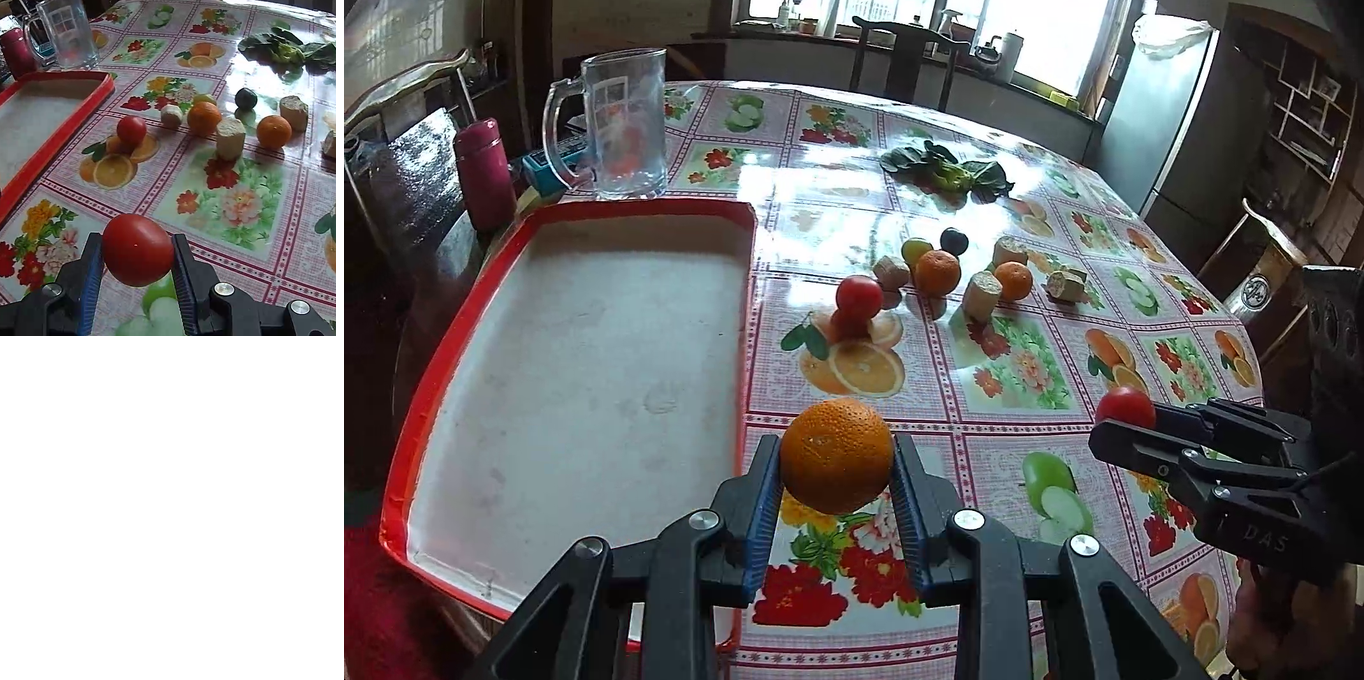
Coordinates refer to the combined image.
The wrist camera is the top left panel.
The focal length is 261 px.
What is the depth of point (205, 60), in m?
0.38
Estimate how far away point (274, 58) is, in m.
0.33
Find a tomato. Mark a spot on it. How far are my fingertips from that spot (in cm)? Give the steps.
Where the fingertips would meet: at (137, 245), depth ~ 12.9 cm
Tomato: at (137, 249), depth ~ 10.3 cm
Ahead = object depth - fingertip depth = 10.3 - 12.9 = -2.6 cm
Right of the fingertips ~ 0.0 cm
Down from the fingertips ~ -0.6 cm
Distance = sqrt(ahead**2 + right**2 + down**2) = sqrt((-2.6)**2 + 0.0**2 + (-0.6)**2) = 2.7 cm
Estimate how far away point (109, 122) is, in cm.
31.7
